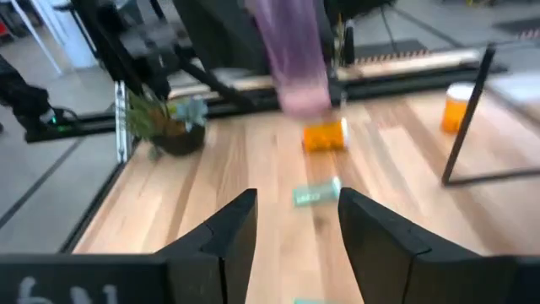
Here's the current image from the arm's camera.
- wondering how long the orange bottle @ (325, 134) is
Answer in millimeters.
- 70 mm
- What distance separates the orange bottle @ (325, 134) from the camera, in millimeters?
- 435 mm
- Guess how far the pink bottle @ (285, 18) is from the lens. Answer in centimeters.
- 9.0 cm
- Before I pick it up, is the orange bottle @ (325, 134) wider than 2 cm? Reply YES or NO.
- YES
